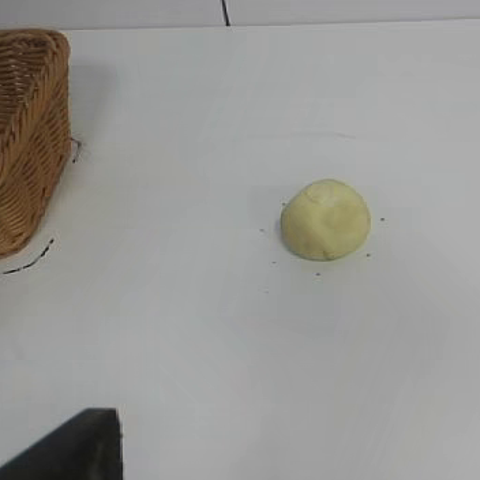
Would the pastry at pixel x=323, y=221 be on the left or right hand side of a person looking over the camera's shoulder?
right

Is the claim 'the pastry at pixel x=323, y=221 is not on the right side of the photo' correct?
no

